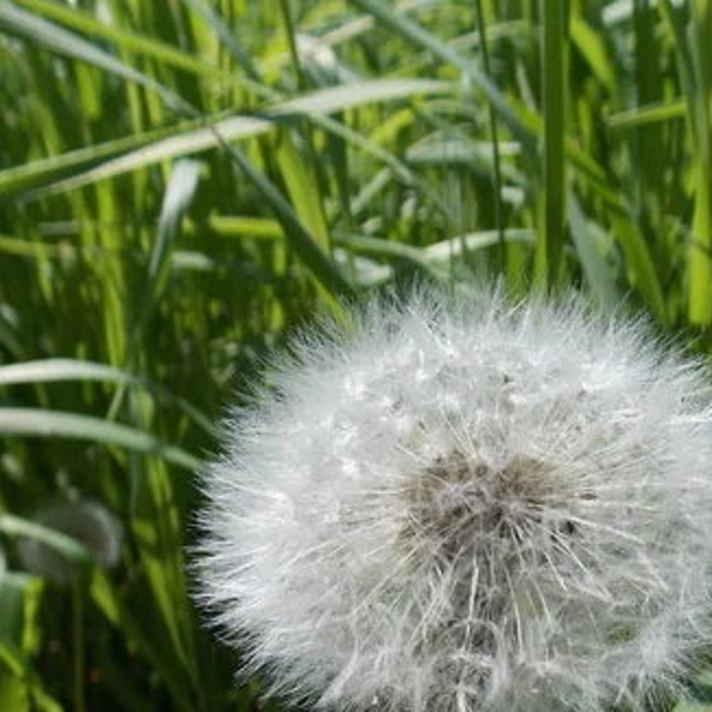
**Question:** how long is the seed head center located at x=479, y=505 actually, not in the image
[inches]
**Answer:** Approx. 0.5 in

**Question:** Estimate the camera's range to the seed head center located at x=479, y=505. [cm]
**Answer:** Approx. 18.2 cm

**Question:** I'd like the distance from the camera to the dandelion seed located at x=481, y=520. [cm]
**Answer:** Approx. 18.1 cm

